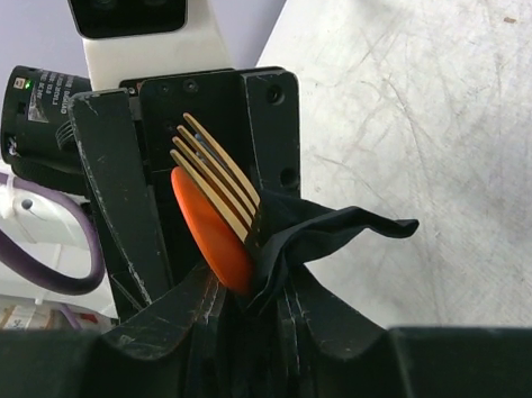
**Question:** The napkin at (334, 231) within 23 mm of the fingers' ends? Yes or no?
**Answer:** No

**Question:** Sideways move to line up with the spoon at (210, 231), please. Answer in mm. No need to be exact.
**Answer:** 8 mm to the left to line up with the spoon at (210, 231).

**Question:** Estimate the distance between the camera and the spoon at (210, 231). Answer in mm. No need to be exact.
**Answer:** The spoon at (210, 231) sits about 110 mm away.

